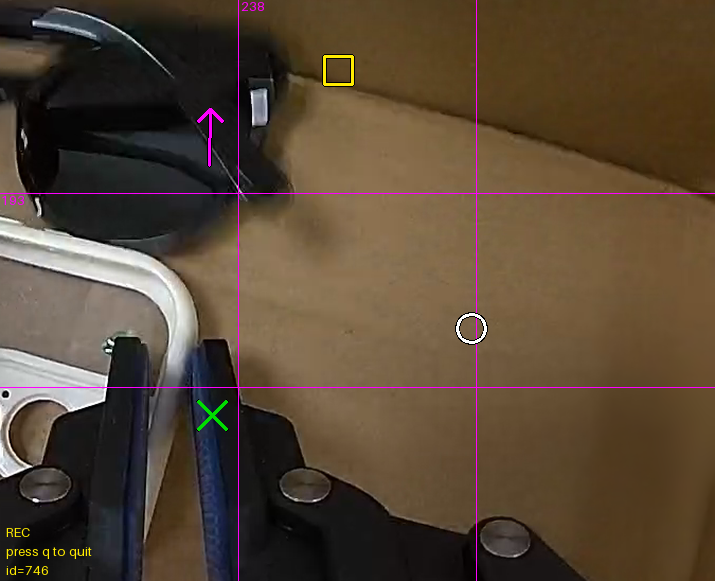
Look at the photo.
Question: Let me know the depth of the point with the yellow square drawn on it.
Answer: 6.0 inches

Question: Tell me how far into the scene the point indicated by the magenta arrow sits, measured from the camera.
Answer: 4.9 inches

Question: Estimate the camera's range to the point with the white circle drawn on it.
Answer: 5.9 inches

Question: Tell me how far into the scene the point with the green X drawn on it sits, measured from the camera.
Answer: 3.7 inches

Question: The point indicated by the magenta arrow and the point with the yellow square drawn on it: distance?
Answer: 1.6 inches

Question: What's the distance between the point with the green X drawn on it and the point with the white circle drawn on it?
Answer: 2.9 inches

